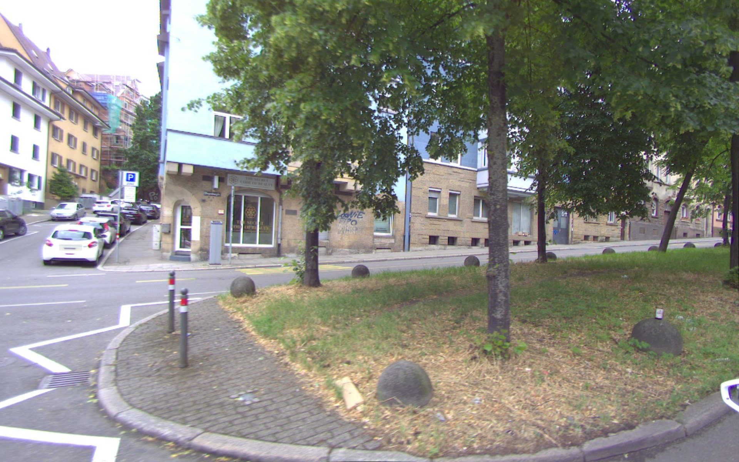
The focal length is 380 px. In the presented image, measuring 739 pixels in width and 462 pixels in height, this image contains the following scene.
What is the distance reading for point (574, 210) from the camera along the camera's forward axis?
26.9 ft

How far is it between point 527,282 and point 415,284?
269cm

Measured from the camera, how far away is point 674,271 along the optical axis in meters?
9.36

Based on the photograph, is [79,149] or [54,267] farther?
[79,149]

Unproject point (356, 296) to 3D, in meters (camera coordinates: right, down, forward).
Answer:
(-0.29, 1.09, 6.87)

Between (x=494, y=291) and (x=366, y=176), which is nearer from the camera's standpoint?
(x=494, y=291)

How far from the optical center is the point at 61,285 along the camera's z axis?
10080 mm

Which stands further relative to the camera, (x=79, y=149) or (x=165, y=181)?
(x=79, y=149)

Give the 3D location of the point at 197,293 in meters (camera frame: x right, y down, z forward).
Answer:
(-4.13, 1.36, 8.93)

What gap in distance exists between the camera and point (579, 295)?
6730 millimetres

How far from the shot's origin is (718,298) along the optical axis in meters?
6.89

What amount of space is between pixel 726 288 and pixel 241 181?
650 inches

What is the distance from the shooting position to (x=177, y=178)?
15.8m

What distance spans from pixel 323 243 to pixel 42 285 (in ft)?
36.5

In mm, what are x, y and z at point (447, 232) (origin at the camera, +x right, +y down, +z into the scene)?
(4695, -82, 23604)

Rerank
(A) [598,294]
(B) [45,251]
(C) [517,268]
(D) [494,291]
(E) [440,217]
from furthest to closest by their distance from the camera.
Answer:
(E) [440,217], (B) [45,251], (C) [517,268], (A) [598,294], (D) [494,291]

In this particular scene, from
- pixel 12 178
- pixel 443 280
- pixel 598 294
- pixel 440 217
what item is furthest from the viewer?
pixel 12 178

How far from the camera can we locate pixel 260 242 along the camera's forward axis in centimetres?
1798

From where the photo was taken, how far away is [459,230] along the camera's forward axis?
24140mm

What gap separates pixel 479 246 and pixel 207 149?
55.5 ft

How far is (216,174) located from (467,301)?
13.9 meters

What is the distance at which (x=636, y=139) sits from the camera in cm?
776

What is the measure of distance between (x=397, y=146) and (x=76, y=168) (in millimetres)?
59255
